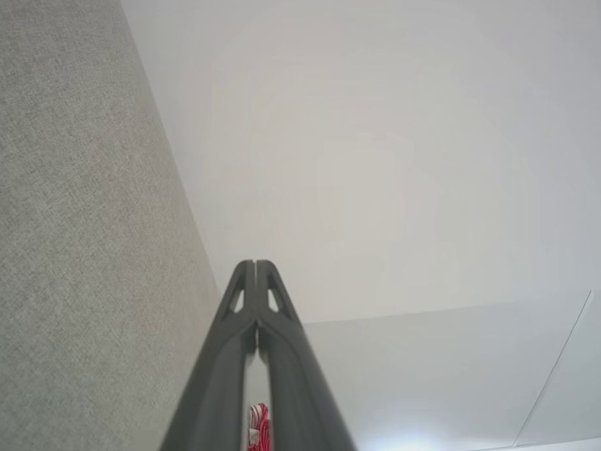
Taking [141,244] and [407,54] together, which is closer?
[141,244]

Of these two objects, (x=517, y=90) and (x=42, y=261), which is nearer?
(x=42, y=261)

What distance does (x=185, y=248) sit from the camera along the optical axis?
35.9 cm

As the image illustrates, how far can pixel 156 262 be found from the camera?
0.932 ft

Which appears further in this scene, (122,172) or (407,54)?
(407,54)

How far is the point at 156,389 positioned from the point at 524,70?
604 mm

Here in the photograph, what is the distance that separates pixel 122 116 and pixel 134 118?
0.023 meters

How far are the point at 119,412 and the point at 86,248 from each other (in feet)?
0.384

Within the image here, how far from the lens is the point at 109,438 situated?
19.7cm

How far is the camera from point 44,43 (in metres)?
0.183

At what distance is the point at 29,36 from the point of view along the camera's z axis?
0.171 meters

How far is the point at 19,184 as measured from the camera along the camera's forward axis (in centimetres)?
15.3

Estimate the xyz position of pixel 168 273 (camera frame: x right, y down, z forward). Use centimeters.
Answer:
(-12.9, 4.7, 30.3)

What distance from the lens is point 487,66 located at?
0.476 metres

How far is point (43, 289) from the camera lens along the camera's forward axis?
161 millimetres

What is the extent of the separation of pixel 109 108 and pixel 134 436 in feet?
0.844

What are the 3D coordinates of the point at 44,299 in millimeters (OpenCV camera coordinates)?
(-142, 41, 161)
